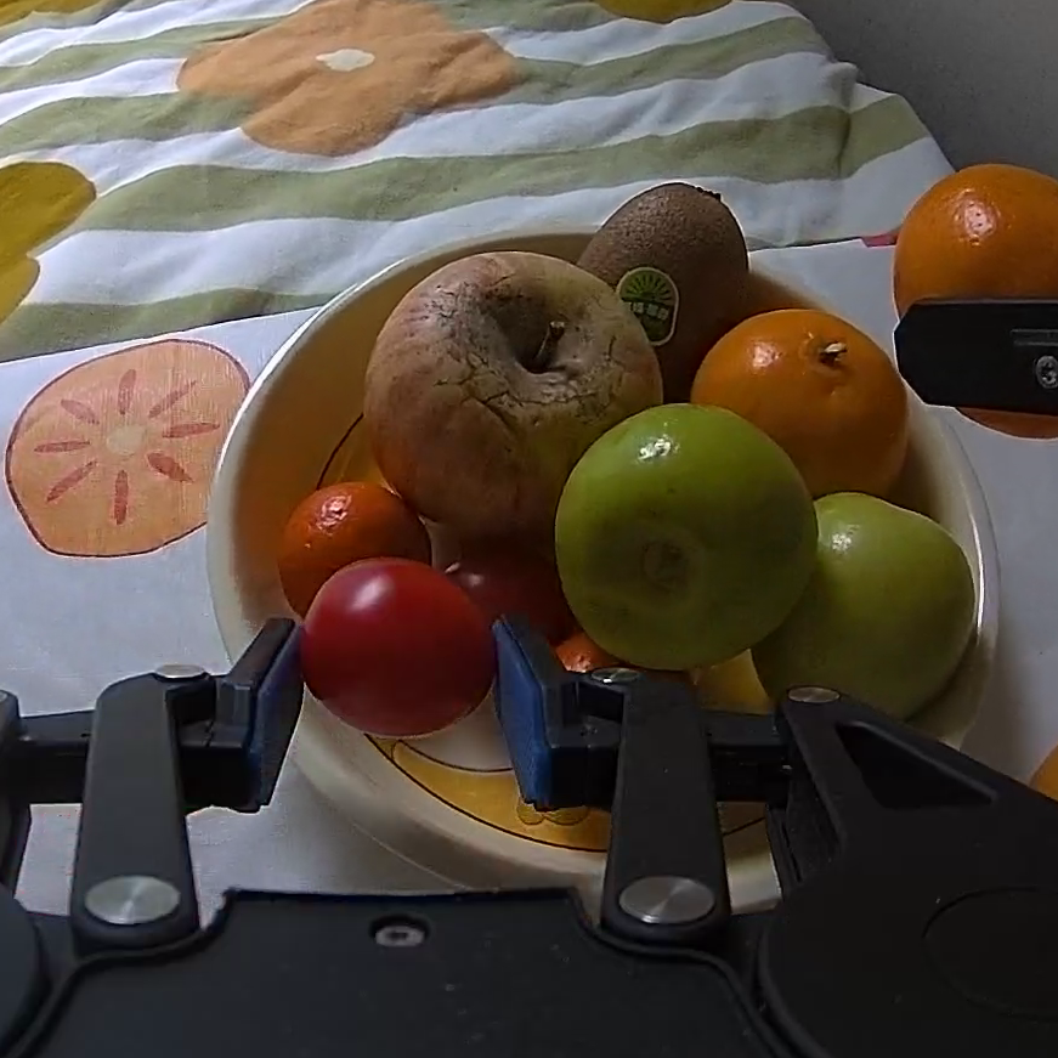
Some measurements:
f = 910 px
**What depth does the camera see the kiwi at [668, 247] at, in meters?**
0.233 m.

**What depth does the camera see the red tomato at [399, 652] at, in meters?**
0.136 m.

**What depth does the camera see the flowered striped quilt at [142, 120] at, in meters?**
0.692 m.

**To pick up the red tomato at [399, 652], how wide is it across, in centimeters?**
3.1 cm.

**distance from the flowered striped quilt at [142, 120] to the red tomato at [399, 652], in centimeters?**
66.2 cm.

